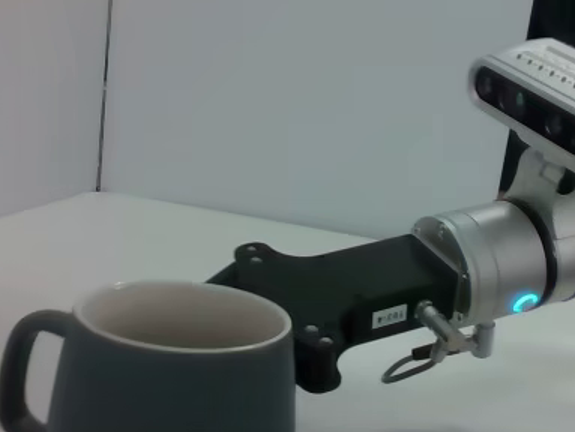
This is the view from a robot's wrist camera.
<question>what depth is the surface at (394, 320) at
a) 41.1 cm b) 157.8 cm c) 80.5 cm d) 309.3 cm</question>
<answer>a</answer>
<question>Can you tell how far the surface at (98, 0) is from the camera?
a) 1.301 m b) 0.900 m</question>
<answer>b</answer>
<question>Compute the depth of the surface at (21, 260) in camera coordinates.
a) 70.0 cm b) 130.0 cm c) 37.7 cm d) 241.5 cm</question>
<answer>a</answer>
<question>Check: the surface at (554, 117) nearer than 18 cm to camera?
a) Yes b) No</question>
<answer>b</answer>
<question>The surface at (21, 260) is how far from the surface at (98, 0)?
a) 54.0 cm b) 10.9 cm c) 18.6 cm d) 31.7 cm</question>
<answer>d</answer>
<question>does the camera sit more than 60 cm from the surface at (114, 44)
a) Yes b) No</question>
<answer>a</answer>
